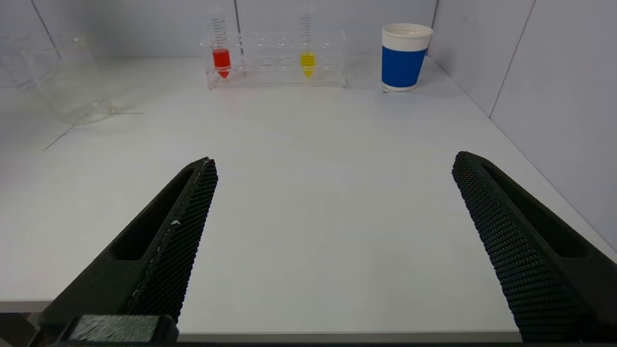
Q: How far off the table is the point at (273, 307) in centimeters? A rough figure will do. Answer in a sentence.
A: Measured up from the table, the point at (273, 307) is at 0 cm.
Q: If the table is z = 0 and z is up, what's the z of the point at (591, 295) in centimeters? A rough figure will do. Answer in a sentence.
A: The point at (591, 295) is 15 cm above the table.
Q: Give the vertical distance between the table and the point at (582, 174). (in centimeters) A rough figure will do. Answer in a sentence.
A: Relative to the table, the height of the point at (582, 174) is 3 cm.
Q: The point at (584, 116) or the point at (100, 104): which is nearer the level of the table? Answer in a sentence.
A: Of the point at (584, 116) and the point at (100, 104), the point at (100, 104) is lower.
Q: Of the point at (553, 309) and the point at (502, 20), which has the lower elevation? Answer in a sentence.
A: Of the point at (553, 309) and the point at (502, 20), the point at (502, 20) is lower.
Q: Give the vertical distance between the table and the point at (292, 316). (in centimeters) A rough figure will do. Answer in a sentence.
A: The point at (292, 316) is 0 cm above the table.
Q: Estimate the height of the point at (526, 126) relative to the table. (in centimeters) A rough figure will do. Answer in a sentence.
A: Measured up from the table, the point at (526, 126) is at 3 cm.
